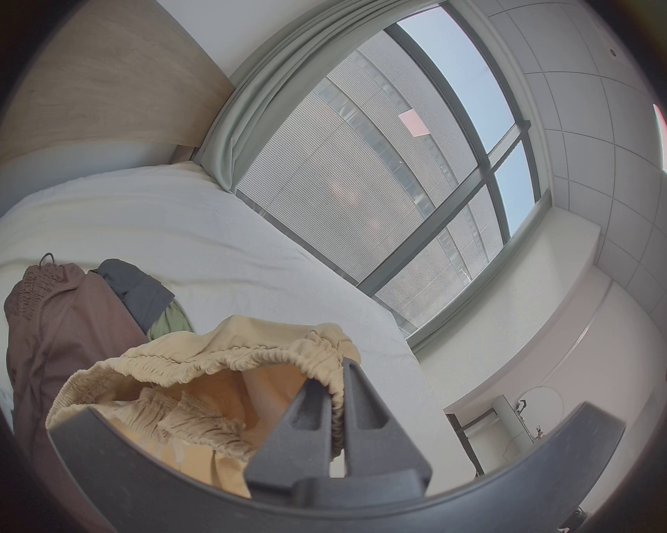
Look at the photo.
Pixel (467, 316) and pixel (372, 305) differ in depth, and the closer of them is pixel (372, 305).
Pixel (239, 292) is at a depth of 0.5 meters.
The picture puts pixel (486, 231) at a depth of 1.5 meters.
